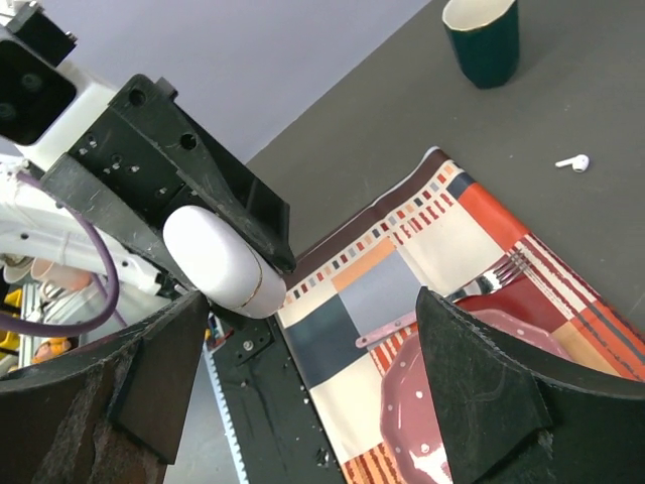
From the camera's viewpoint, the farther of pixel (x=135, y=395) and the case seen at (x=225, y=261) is the case seen at (x=225, y=261).
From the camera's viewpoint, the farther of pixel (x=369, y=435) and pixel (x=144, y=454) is pixel (x=369, y=435).
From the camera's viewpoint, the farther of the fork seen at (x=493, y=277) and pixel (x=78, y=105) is the fork seen at (x=493, y=277).
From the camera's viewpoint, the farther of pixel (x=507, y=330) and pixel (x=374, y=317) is pixel (x=374, y=317).
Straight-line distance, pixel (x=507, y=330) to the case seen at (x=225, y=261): 34.8cm.
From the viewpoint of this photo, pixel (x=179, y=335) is 11.8cm away.
